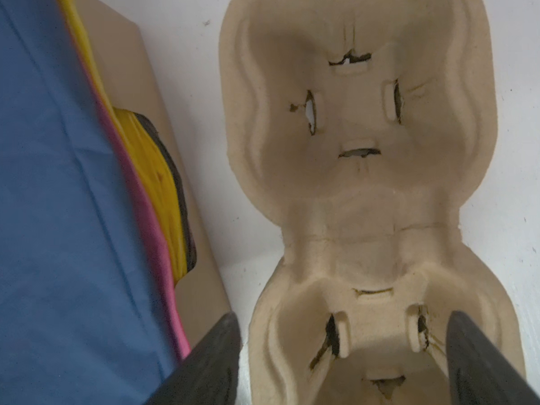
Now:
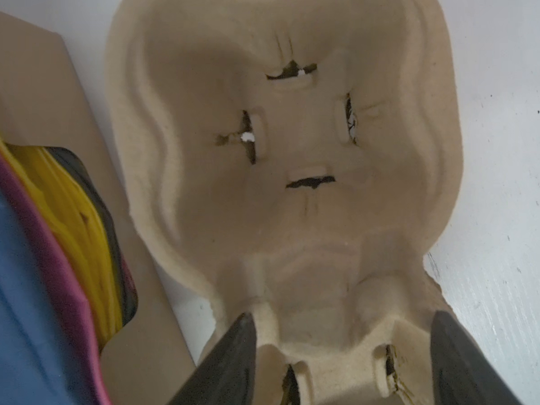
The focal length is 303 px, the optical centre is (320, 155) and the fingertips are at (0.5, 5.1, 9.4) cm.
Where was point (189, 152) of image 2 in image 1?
[274, 110]
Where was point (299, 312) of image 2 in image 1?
[353, 244]
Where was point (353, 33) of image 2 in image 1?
[404, 27]
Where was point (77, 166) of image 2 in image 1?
[154, 132]
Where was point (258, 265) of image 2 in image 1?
[318, 209]
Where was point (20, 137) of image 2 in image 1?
[118, 101]
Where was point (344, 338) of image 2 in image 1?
[389, 270]
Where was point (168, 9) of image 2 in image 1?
out of view
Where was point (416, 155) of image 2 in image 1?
[457, 122]
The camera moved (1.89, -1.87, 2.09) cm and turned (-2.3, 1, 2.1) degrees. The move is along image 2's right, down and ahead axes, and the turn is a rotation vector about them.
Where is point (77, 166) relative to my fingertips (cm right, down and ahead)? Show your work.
Match in image 1: (154, 132)
Lens distortion: small
Corrected for the turn = (154, 132) rotated by (2.3, -1, -2.1) degrees = (145, 126)
Shift in x = 145 - 77 = 68 px
Pixels from centre = 145 - 320 = -175 px
Depth = (focal length × move right - pixels from centre × move ahead) / shift = (303 × 1.89 - (-175) × 2.09) / 68 = (572.67 - (-365.75)) / 68 = 938.42 / 68 = 13.8 cm
Right of the camera = (x - centre x) × depth / focal length = (77 - 320) × 13.8 / 303 = -11.1 cm
Down from the camera = (y - centre y) × depth / focal length = (166 - 155) × 13.8 / 303 = 0.5 cm
From the fingertips = (right, down, depth) - fingertips = (-11.1, 0.5, 13.8) - (0.5, 5.1, 9.4) = (-11.6, -4.6, 4.4) cm
Between the fingers? no
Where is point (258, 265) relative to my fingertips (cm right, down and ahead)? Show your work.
Match in image 1: (318, 209)
Lens distortion: small
Corrected for the turn = (318, 209) rotated by (2.3, -1, -2.1) degrees = (314, 197)
Shift in y = 197 - 265 = -68 px
Pixels from centre = 197 - 155 = 42 px
Depth = (focal length × move down - pixels from centre × move ahead) / shift = (303 × (-1.87) - 42 × 2.09) / (-68) = (-566.61 - 87.78) / (-68) = -654.39 / (-68) = 9.6 cm
Right of the camera ≈ -2.0 cm
Down from the camera ≈ 3.3 cm
From the fingertips = (right, down, depth) - fingertips = (-2.0, 3.3, 9.6) - (0.5, 5.1, 9.4) = (-2.5, -1.8, 0.2) cm
Between the fingers? maybe
